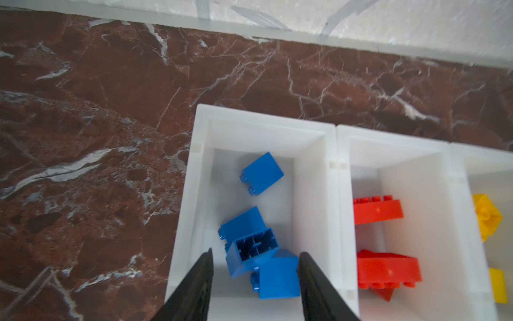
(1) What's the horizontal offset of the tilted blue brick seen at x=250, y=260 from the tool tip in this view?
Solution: Left: 0.3 cm.
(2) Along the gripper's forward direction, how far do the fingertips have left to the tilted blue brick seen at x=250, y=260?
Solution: 3.7 cm.
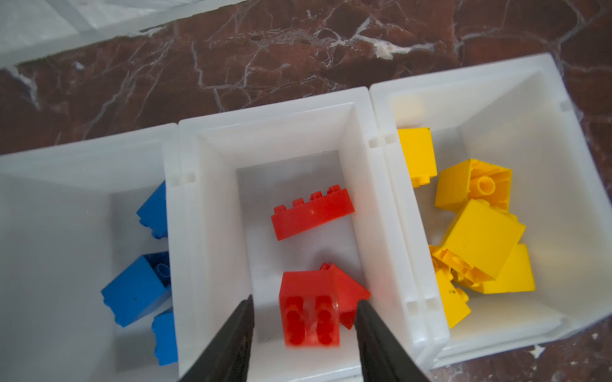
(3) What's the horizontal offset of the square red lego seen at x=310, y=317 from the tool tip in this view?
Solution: Right: 0.4 cm.
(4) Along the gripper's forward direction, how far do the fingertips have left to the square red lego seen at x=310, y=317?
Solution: 1.1 cm.
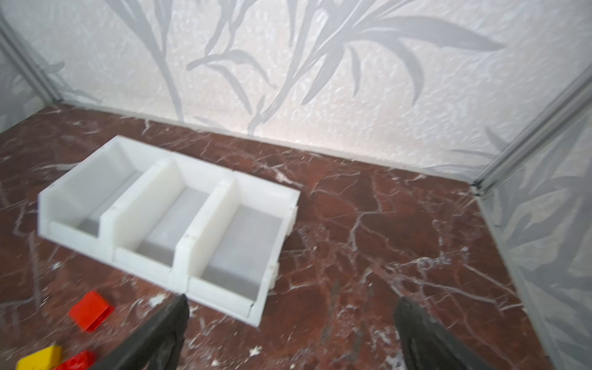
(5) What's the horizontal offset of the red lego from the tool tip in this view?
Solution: Left: 26.2 cm.
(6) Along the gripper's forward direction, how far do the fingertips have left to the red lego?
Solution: 12.1 cm.
